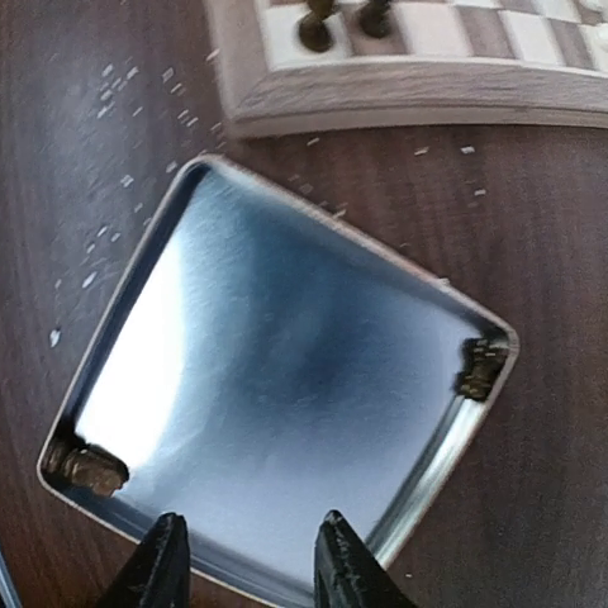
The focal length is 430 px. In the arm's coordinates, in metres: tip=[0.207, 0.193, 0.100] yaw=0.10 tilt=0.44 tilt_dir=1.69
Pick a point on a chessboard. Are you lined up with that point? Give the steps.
Chessboard: pixel (474, 62)
Where the gripper would land: (251, 431)
Error right in the picture ≈ 0.104 m
Error up in the picture ≈ 0.161 m
Picture right, in the arm's axes = (cos(yaw), sin(yaw)) = (cos(0.10), sin(0.10)) = (0.995, 0.100)
Picture up, in the arm's axes = (-sin(yaw), cos(yaw)) = (-0.100, 0.995)
Move = error right × picture right + error up × picture up = 0.104 × (0.995, 0.100) + 0.161 × (-0.100, 0.995) = (0.087, 0.171) m
New position = tip + move = (0.207, 0.193) + (0.087, 0.171) = (0.294, 0.364) m
Distance to move = √(0.087² + 0.171²) = 0.192 m
Lined up (within 0.02 m)? 0.192 ≥ 0.02, so no
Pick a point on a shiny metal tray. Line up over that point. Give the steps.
Shiny metal tray: pixel (269, 373)
Where the gripper would land: (251, 431)
Error right in the picture ≈ 0.008 m
Error up in the picture ≈ 0.026 m
Picture right, in the arm's axes = (cos(yaw), sin(yaw)) = (cos(0.10), sin(0.10)) = (0.995, 0.100)
Picture up, in the arm's axes = (-sin(yaw), cos(yaw)) = (-0.100, 0.995)
Move = error right × picture right + error up × picture up = 0.008 × (0.995, 0.100) + 0.026 × (-0.100, 0.995) = (0.005, 0.027) m
New position = tip + move = (0.207, 0.193) + (0.005, 0.027) = (0.212, 0.220) m
Distance to move = √(0.005² + 0.027²) = 0.027 m
Lined up before the move (within 0.02 m)? 0.027 ≥ 0.02, so no
